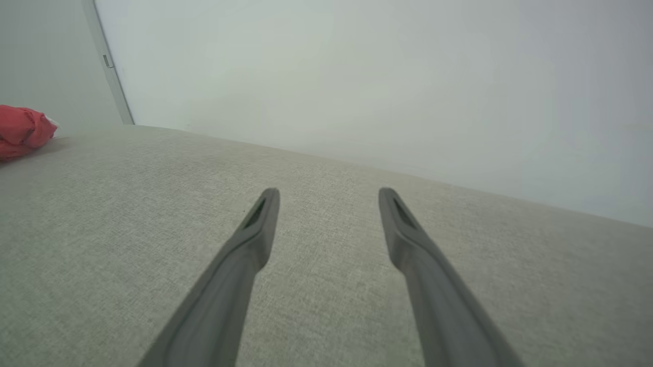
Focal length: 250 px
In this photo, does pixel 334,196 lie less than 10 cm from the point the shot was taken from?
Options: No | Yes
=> No
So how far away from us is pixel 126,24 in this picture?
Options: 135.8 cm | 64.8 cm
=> 64.8 cm
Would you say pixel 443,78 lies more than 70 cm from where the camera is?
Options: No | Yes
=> No
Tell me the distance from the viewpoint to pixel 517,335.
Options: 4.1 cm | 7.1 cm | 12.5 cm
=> 12.5 cm
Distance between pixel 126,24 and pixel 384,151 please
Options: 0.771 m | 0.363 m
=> 0.771 m
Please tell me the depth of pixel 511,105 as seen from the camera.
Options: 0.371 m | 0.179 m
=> 0.371 m
